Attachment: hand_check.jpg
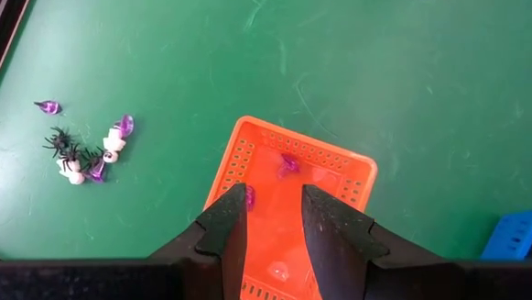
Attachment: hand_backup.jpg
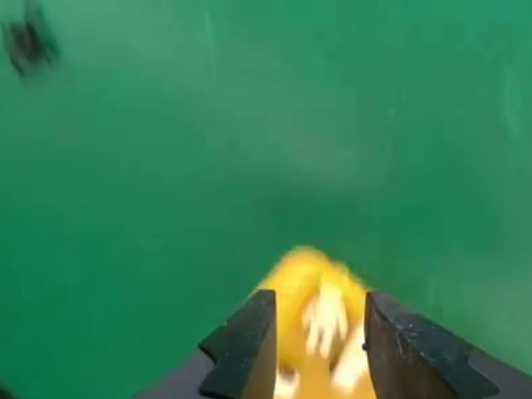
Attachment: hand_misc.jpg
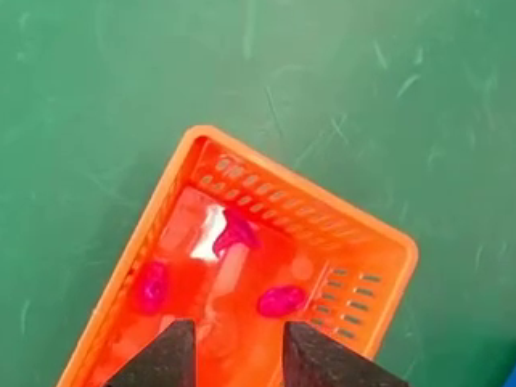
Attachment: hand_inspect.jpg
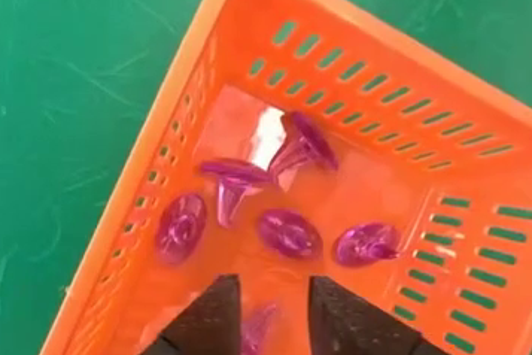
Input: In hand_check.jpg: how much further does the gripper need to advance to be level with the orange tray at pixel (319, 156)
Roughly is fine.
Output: 13 centimetres
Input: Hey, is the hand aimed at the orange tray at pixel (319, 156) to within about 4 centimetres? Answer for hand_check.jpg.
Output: no
